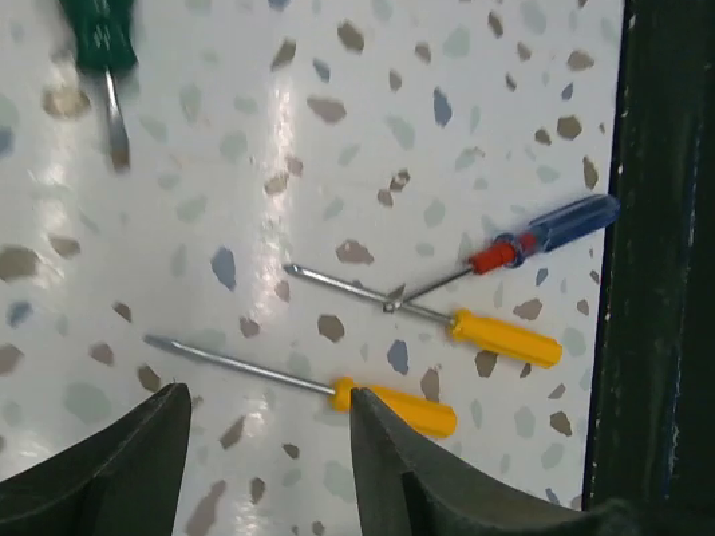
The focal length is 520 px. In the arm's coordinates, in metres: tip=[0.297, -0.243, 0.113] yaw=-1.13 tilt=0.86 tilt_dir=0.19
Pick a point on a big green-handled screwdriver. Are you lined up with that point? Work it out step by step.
Big green-handled screwdriver: pixel (97, 11)
Going straight down, the gripper lands at: (218, 359)
Error right in the picture ≈ -0.051 m
Error up in the picture ≈ 0.137 m
Picture right, in the arm's axes = (cos(yaw), sin(yaw)) = (cos(-1.13), sin(-1.13)) = (0.427, -0.904)
Picture up, in the arm's axes = (-sin(yaw), cos(yaw)) = (0.904, 0.427)
Move = error right × picture right + error up × picture up = -0.051 × (0.427, -0.904) + 0.137 × (0.904, 0.427) = (0.102, 0.105) m
Target = tip + move = (0.297, -0.243) + (0.102, 0.105) = (0.399, -0.138) m
Length of the move = √(0.102² + 0.105²) = 0.146 m
Lined up (within 0.02 m)? 0.146 ≥ 0.02, so no
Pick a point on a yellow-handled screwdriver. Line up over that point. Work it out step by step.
Yellow-handled screwdriver: pixel (433, 420)
Going straight down, the gripper lands at: (218, 359)
Error right in the picture ≈ 0.106 m
Error up in the picture ≈ -0.032 m
Picture right, in the arm's axes = (cos(yaw), sin(yaw)) = (cos(-1.13), sin(-1.13)) = (0.427, -0.904)
Picture up, in the arm's axes = (-sin(yaw), cos(yaw)) = (0.904, 0.427)
Move = error right × picture right + error up × picture up = 0.106 × (0.427, -0.904) + (-0.032) × (0.904, 0.427) = (0.016, -0.109) m
Target = tip + move = (0.297, -0.243) + (0.016, -0.109) = (0.313, -0.352) m
Length of the move = √(0.016² + (-0.109)²) = 0.110 m
Lined up already (within 0.02 m)? 0.110 ≥ 0.02, so no
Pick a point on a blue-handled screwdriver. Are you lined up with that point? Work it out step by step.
Blue-handled screwdriver: pixel (591, 213)
Going straight down, the gripper lands at: (218, 359)
Error right in the picture ≈ 0.209 m
Error up in the picture ≈ 0.078 m
Picture right, in the arm's axes = (cos(yaw), sin(yaw)) = (cos(-1.13), sin(-1.13)) = (0.427, -0.904)
Picture up, in the arm's axes = (-sin(yaw), cos(yaw)) = (0.904, 0.427)
Move = error right × picture right + error up × picture up = 0.209 × (0.427, -0.904) + 0.078 × (0.904, 0.427) = (0.160, -0.156) m
Target = tip + move = (0.297, -0.243) + (0.160, -0.156) = (0.457, -0.399) m
Length of the move = √(0.160² + (-0.156)²) = 0.223 m
Lined up (within 0.02 m)? 0.223 ≥ 0.02, so no
